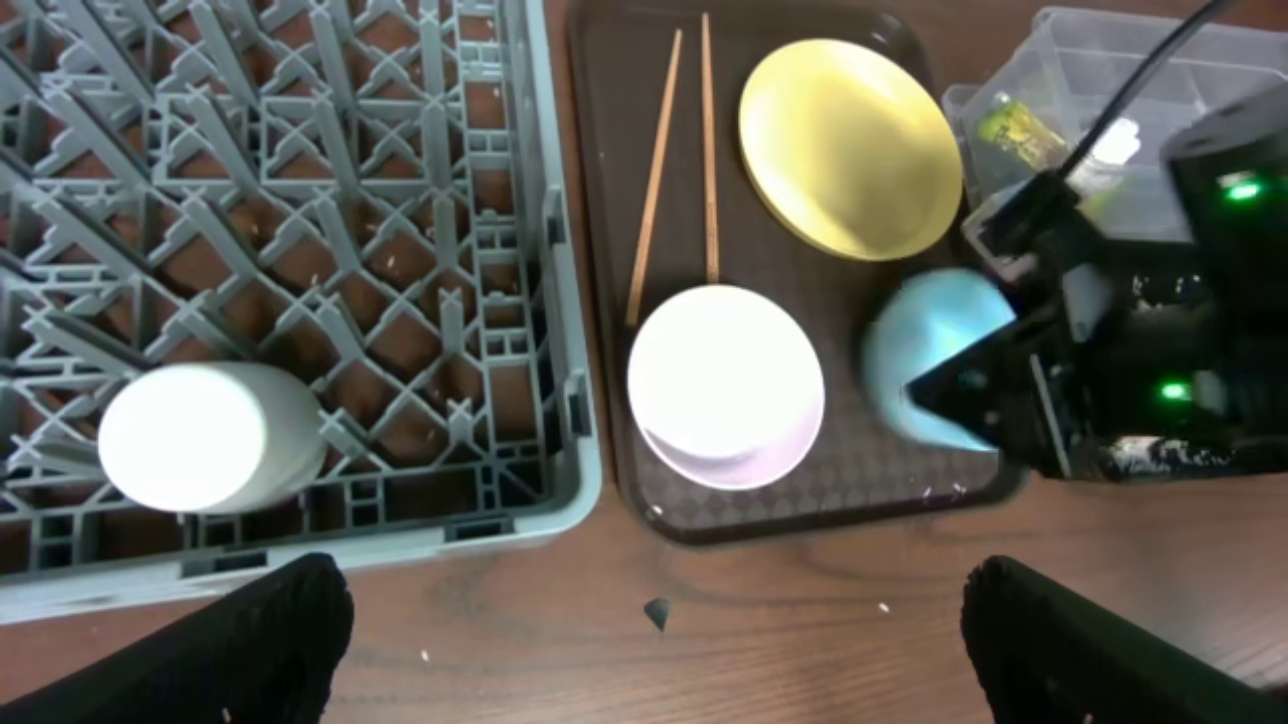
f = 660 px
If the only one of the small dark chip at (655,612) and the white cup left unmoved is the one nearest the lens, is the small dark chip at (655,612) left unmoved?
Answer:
no
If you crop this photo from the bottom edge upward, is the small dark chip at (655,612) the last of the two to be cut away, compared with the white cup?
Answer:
no
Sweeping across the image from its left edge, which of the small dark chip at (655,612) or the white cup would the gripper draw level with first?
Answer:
the white cup
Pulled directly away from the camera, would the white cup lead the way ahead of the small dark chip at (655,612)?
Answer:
no
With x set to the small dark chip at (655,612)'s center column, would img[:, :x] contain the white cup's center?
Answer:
yes
